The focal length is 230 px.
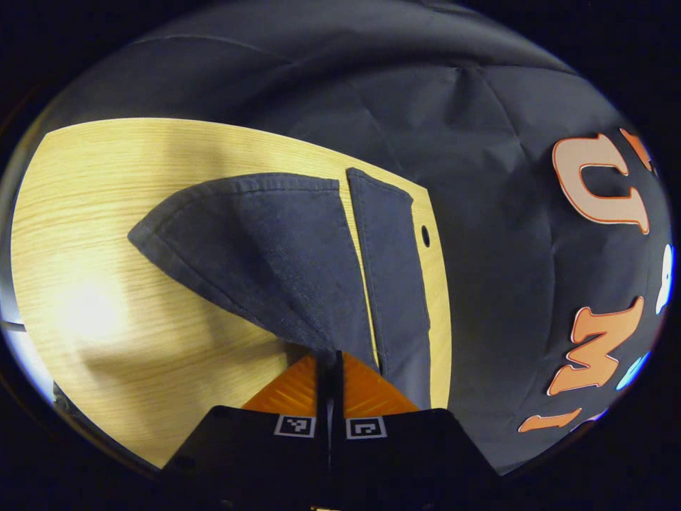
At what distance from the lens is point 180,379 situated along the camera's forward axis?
94 millimetres

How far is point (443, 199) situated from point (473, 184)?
11.2 centimetres

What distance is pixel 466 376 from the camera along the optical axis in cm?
60.0

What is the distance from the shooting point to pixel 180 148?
0.380ft

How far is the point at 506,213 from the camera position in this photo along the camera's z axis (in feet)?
1.552

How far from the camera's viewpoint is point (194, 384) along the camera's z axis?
0.329 ft

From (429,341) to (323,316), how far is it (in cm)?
35.0

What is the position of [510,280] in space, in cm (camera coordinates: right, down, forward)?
(46.1, 7.3, 48.6)

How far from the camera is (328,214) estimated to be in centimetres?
22.4

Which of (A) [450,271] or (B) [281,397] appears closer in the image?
(B) [281,397]

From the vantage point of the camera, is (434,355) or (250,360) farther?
(434,355)

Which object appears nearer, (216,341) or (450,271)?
(216,341)

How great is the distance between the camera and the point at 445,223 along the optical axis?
62.8cm

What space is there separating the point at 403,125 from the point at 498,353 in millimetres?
825

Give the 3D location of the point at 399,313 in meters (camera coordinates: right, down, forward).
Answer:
(0.093, 0.101, 0.333)

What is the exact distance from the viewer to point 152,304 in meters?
0.095

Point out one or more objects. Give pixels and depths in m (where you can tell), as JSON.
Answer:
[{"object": "table", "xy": [91, 311]}, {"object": "jeans", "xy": [276, 248], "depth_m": 0.167}]

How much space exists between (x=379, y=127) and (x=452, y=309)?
2.188ft
